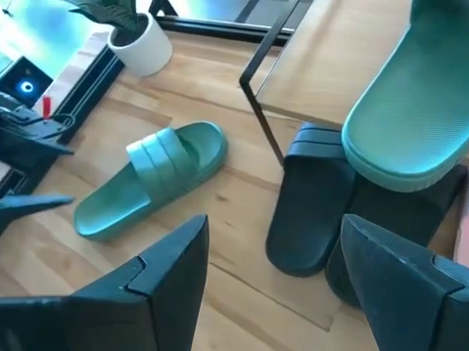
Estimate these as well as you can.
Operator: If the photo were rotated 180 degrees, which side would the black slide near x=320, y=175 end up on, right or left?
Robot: left
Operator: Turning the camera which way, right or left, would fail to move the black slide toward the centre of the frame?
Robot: left
